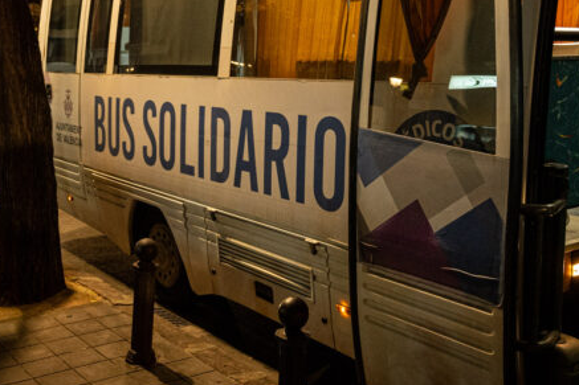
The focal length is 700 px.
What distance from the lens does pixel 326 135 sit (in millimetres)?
4146

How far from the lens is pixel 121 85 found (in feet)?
20.5

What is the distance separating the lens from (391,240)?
3.65 m

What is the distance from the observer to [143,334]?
4.64 metres

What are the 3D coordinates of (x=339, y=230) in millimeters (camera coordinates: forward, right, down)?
(4079, 281, 215)

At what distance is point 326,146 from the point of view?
4.15 metres

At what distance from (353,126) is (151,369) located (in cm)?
215

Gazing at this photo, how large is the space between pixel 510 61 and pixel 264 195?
2027 millimetres

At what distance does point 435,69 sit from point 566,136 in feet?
6.23

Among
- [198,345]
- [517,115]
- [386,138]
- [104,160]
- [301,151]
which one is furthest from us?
[104,160]

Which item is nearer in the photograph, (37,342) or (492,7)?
(492,7)

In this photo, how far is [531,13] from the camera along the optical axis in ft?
10.3

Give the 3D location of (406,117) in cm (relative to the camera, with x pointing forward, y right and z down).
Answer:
(352, 57, -38)

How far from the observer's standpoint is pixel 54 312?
5588 mm

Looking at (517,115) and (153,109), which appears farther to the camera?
(153,109)

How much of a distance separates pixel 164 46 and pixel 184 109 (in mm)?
660

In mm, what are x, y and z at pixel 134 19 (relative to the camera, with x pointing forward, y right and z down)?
(6077, -1378, -1544)

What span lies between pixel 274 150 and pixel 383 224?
1.12 meters

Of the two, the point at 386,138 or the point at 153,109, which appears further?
the point at 153,109

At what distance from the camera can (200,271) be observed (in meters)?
5.50

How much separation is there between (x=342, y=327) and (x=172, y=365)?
50.3 inches

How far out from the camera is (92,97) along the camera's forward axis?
682cm

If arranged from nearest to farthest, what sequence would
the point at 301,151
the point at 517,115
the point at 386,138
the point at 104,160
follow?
the point at 517,115
the point at 386,138
the point at 301,151
the point at 104,160
